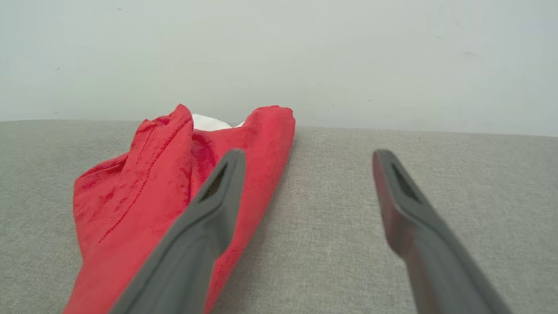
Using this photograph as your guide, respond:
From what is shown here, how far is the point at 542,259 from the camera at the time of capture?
0.226 m

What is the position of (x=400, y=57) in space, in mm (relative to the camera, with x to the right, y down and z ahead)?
(215, -177, 543)

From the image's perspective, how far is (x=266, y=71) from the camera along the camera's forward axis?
24.14 inches

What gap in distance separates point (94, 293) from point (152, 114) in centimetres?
58.6

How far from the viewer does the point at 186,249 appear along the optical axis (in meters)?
0.076

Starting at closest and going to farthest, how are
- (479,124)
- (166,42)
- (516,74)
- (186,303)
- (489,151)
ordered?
(186,303) → (489,151) → (516,74) → (479,124) → (166,42)

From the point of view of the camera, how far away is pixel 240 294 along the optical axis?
0.744ft

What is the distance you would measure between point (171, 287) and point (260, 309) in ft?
0.544

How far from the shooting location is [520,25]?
474mm

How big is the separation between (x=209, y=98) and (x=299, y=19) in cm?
24.7

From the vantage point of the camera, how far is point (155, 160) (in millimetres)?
274

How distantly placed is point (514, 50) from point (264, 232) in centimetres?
52.4

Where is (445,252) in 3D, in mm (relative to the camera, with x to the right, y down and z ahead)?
(36, 21, 67)

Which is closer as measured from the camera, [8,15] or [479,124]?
[479,124]

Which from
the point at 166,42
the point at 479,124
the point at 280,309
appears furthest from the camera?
the point at 166,42

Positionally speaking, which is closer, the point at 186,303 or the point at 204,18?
the point at 186,303

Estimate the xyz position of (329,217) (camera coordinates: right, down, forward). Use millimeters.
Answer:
(45, 53, 282)

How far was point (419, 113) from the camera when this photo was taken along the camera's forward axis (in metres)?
0.583

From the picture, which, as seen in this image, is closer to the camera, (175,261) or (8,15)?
(175,261)

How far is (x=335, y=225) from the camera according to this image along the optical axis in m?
0.273

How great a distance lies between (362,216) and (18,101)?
91.1 centimetres

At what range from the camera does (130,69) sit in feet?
2.238

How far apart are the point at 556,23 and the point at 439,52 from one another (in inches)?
7.27
